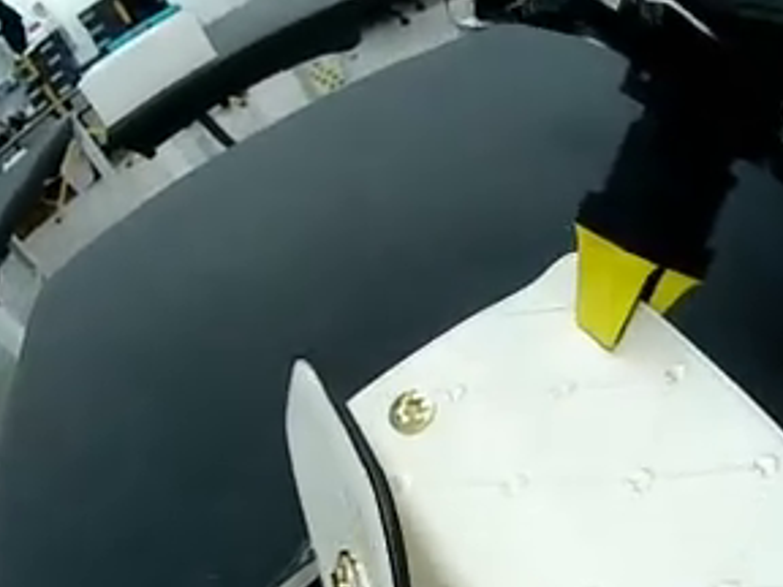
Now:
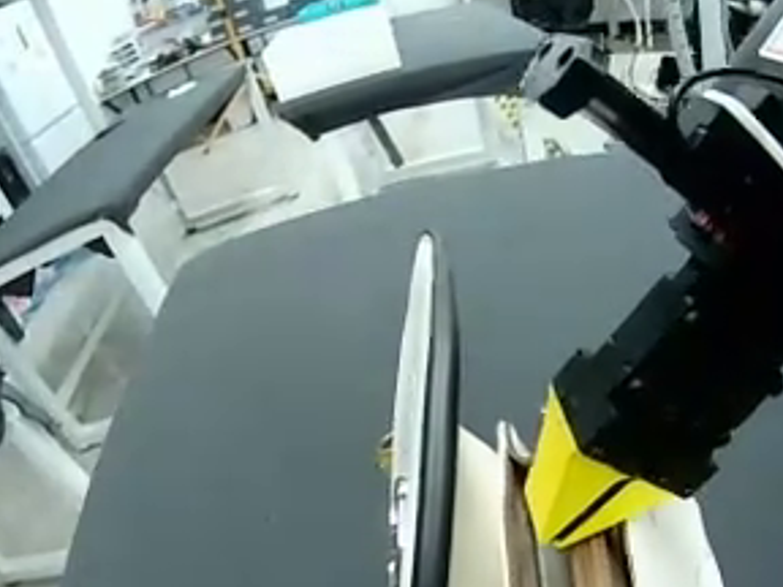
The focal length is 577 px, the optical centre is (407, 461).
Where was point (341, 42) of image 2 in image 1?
[154, 55]
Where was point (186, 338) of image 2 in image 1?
[58, 355]
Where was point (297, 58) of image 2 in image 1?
[115, 81]
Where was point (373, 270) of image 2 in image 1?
[228, 214]
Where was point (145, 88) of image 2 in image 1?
out of view
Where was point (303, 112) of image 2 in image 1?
[133, 129]
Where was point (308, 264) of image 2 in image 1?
[161, 237]
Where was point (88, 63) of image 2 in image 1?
out of view
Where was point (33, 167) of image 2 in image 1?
out of view
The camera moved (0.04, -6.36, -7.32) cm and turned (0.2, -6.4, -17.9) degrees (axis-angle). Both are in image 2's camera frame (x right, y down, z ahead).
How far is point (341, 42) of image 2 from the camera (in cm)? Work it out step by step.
Match in image 1: (154, 55)
Lens distortion: too large to triangulate
Depth ≈ 117.0 cm
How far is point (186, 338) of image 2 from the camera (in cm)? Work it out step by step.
Match in image 1: (58, 355)
Lens distortion: too large to triangulate
Depth ≈ 58.9 cm
